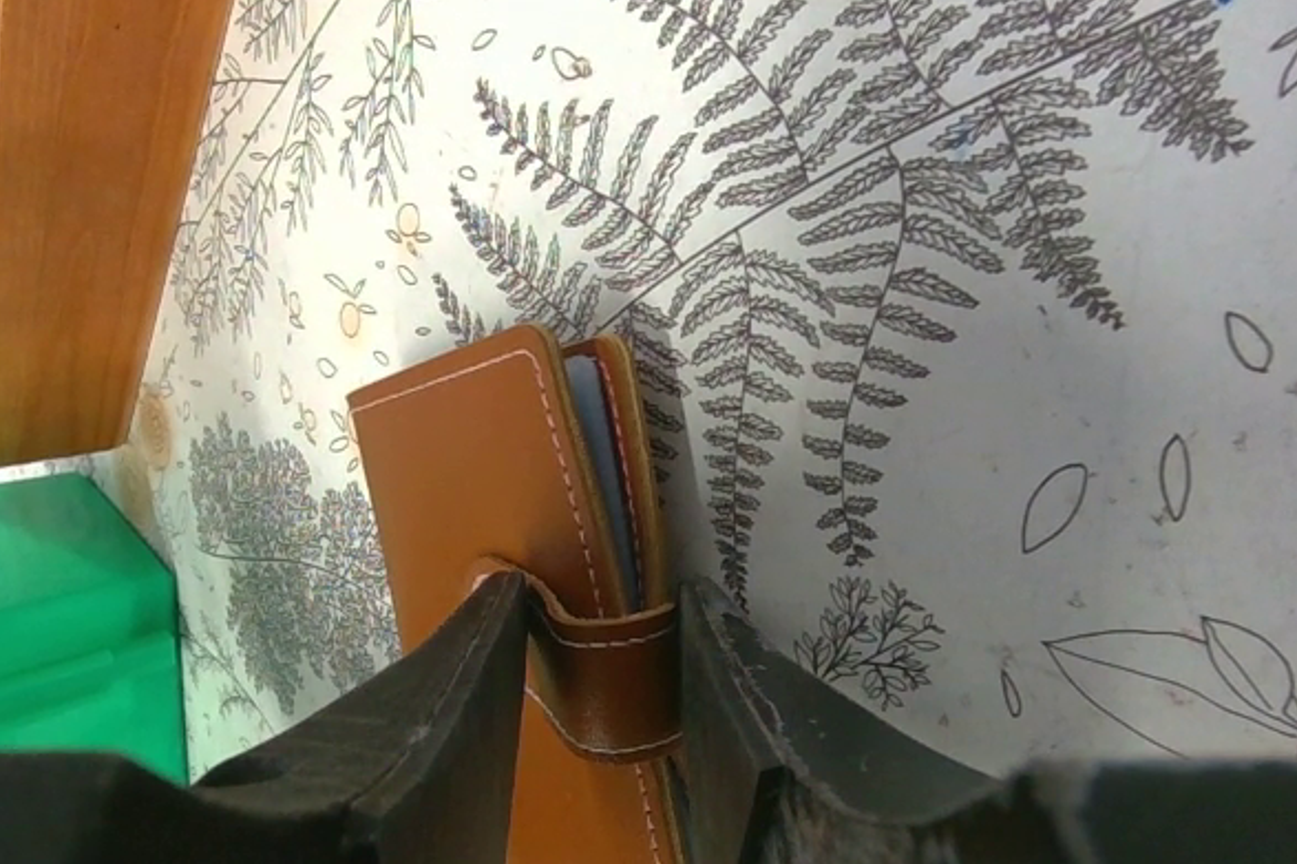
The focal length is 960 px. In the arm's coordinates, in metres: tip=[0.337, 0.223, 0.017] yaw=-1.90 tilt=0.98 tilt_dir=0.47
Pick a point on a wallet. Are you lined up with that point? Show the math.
Wallet: pixel (502, 443)
Going straight down, the gripper lands at: (600, 599)
Offset right in the image: about -0.017 m
Offset up in the image: about 0.023 m
Image right, in the arm's axes = (cos(yaw), sin(yaw)) = (cos(-1.90), sin(-1.90)) = (-0.323, -0.946)
Image up, in the arm's axes = (-sin(yaw), cos(yaw)) = (0.946, -0.323)
Move = offset right * image right + offset up * image up = -0.017 * (-0.323, -0.946) + 0.023 * (0.946, -0.323) = (0.027, 0.009) m
New position = tip + move = (0.337, 0.223) + (0.027, 0.009) = (0.364, 0.232) m
Distance to move = sqrt(0.027^2 + 0.009^2) = 0.028 m
Lined up (within 0.02 m)? 0.028 >= 0.02, so no
